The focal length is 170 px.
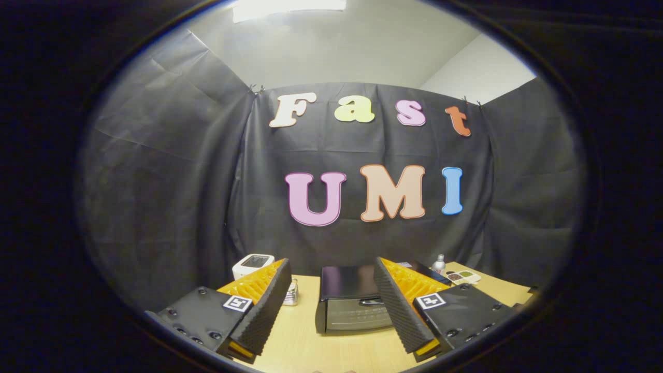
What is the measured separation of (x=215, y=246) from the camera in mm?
674

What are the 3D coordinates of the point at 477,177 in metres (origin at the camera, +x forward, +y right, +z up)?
(0.788, 0.909, 0.113)

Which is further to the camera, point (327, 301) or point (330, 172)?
point (330, 172)

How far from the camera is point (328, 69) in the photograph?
4.322 feet

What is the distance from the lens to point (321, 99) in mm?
889

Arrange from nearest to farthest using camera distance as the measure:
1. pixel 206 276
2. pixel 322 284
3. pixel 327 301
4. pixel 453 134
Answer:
pixel 327 301
pixel 322 284
pixel 206 276
pixel 453 134

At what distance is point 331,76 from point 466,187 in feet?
5.777

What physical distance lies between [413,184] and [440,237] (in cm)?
37.9

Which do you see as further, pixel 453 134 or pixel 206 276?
pixel 453 134

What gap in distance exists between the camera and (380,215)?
0.807 meters

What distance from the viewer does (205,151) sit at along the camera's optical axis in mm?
628

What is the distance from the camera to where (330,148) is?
2.798 feet

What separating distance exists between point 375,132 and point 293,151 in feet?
1.509

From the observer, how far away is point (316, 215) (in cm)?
82.0

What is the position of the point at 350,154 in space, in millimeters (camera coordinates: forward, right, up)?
(844, 85, 230)

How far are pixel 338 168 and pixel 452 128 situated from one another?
827 millimetres

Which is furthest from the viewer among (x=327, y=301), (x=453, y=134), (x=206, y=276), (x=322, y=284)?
(x=453, y=134)

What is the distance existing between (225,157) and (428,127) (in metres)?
1.192

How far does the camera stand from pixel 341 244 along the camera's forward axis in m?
0.803

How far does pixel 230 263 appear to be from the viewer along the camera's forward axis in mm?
754

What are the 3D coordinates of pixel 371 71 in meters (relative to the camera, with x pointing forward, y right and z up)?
(1.403, 0.417, 1.582)

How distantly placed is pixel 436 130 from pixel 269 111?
3.459 ft
